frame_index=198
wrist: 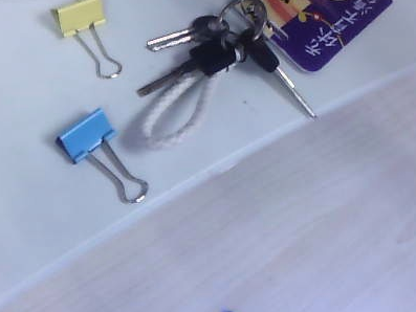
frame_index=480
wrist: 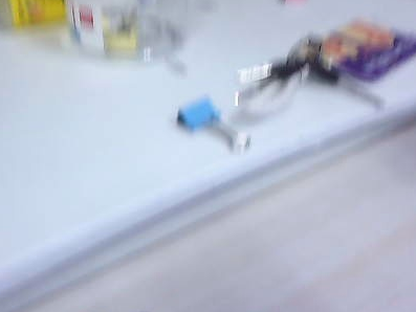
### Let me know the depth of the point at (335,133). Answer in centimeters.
about 32.3 cm

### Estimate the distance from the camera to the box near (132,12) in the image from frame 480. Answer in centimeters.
about 34.9 cm

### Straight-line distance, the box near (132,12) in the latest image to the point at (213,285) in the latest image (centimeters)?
about 20.3 cm

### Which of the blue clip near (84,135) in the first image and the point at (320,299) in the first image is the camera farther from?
the point at (320,299) in the first image

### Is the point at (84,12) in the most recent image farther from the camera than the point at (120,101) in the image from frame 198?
yes

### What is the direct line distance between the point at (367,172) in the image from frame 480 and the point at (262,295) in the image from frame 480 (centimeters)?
about 14.9 cm

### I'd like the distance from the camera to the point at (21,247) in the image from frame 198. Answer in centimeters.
about 20.3 cm

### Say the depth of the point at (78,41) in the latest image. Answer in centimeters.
about 37.3 cm

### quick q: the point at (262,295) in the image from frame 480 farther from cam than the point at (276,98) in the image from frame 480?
no

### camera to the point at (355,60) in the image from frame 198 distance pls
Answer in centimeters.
about 30.3 cm

